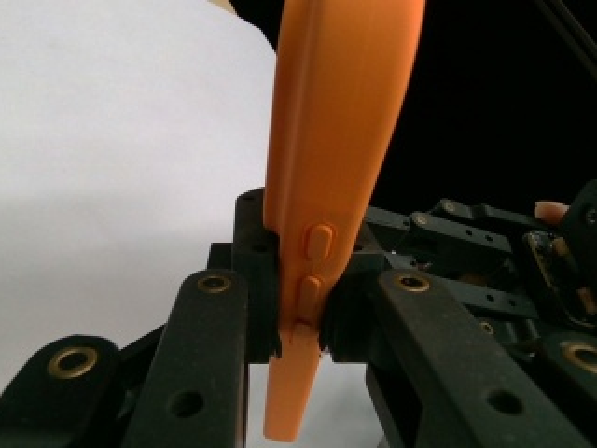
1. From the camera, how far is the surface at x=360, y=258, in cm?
8.6cm.
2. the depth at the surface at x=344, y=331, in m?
0.087m.
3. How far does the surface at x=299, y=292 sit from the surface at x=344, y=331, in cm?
1.3cm.
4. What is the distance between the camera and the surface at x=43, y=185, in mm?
215mm.
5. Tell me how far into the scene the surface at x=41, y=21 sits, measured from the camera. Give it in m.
0.271m.
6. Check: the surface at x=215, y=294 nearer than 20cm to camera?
Yes.
